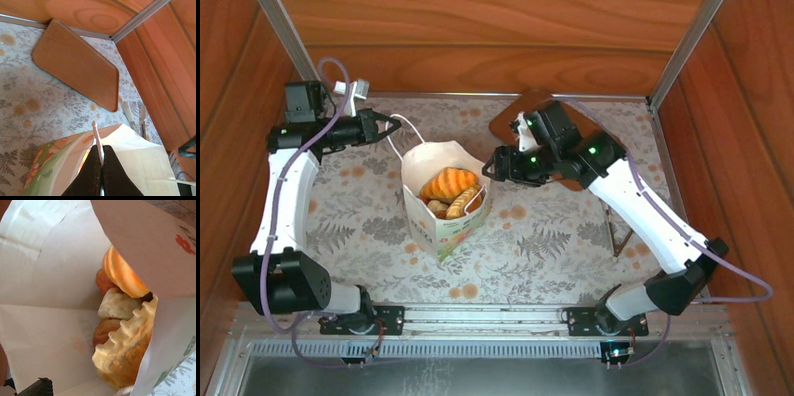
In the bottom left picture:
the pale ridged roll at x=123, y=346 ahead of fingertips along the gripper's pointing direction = 11cm.
